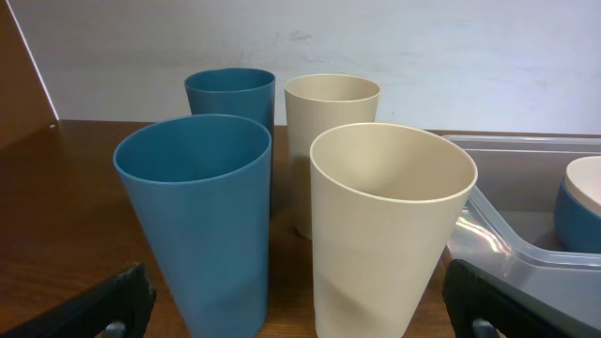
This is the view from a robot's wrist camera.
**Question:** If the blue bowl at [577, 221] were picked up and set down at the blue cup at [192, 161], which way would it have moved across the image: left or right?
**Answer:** left

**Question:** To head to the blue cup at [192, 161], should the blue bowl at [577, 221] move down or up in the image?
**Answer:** up

